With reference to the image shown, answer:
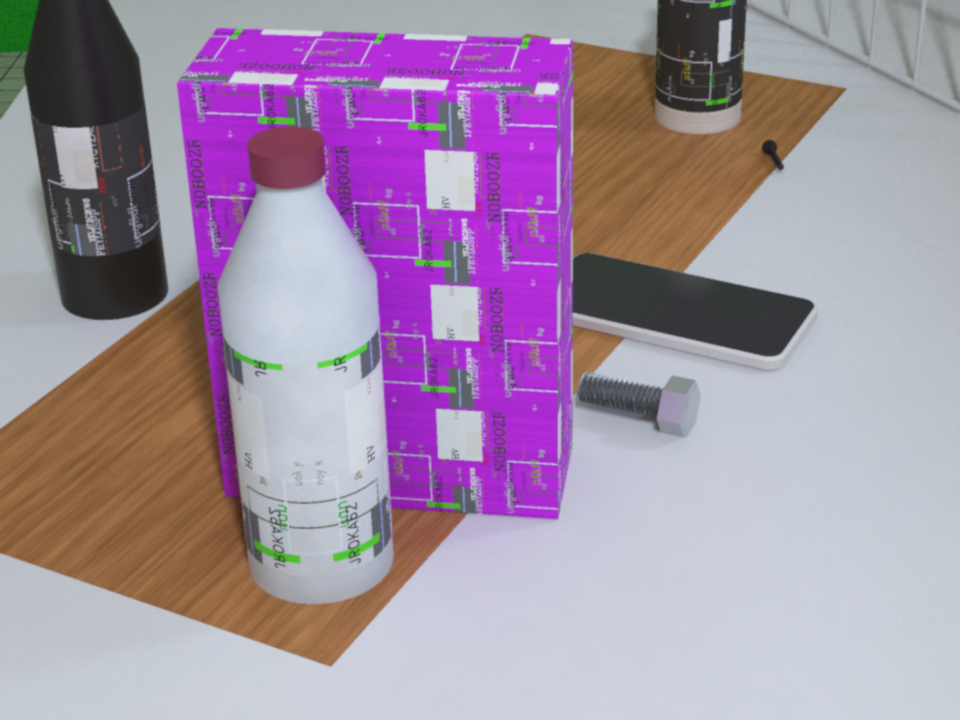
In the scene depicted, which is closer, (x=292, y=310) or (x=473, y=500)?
(x=292, y=310)

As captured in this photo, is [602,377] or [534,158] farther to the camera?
[602,377]

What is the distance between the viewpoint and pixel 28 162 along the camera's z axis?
120.3cm

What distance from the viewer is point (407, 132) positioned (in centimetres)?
76.6

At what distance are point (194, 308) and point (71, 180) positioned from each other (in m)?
0.10

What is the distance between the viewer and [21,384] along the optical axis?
97.0 cm

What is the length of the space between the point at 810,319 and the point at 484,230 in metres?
0.27

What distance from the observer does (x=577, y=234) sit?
109.8 centimetres

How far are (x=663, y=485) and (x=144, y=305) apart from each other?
1.061 feet

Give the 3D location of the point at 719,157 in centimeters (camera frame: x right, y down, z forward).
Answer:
(15.2, -12.8, 118.3)

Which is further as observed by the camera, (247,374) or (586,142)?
(586,142)

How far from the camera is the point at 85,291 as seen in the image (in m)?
1.02

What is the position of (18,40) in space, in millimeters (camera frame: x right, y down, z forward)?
(-957, -662, 3870)

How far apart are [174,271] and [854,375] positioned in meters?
0.39

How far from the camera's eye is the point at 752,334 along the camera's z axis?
97.9 centimetres

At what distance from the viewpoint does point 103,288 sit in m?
1.01

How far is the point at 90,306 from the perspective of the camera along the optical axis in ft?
3.35
